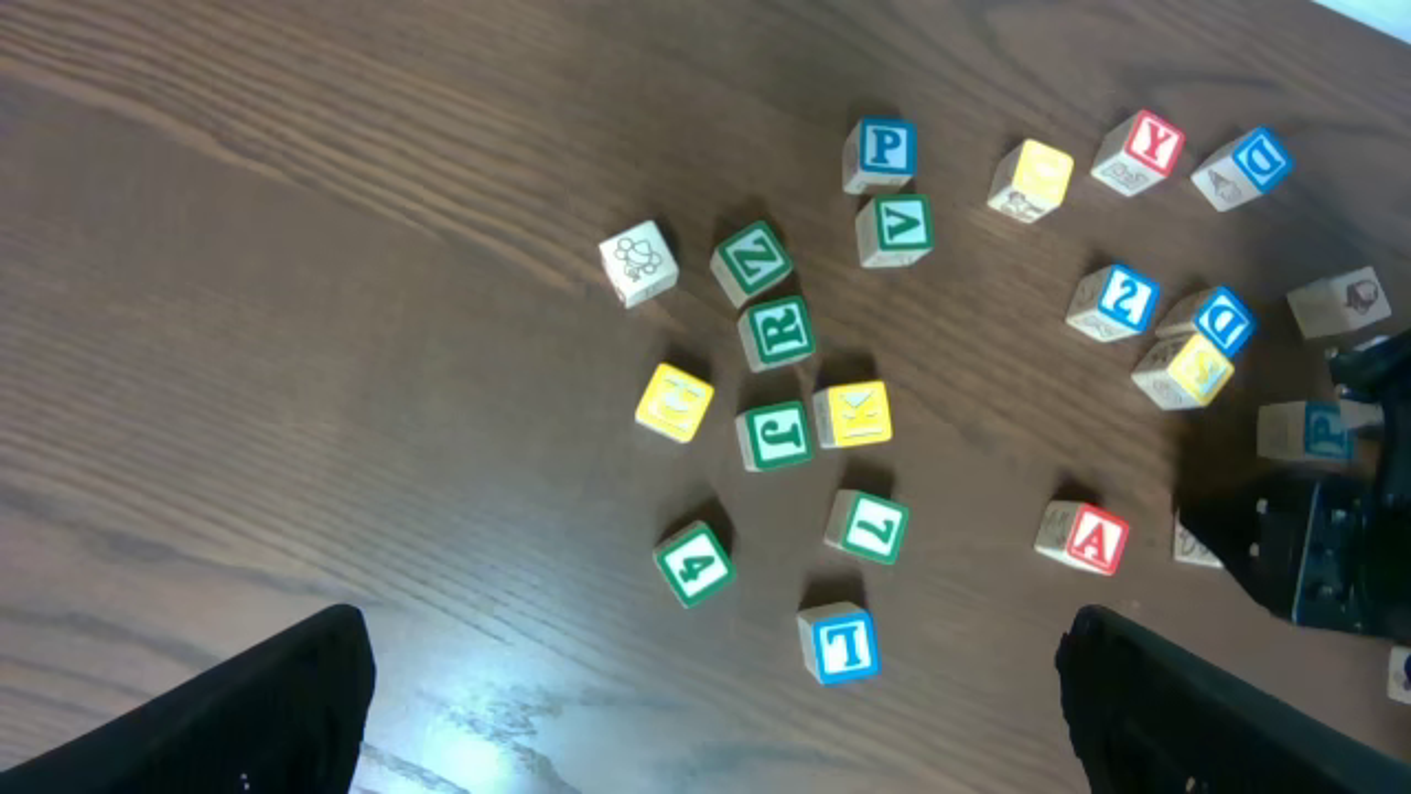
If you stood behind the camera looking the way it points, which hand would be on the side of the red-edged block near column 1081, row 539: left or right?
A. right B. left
A
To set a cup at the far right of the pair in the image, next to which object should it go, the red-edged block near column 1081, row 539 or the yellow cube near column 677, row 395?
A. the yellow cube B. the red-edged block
B
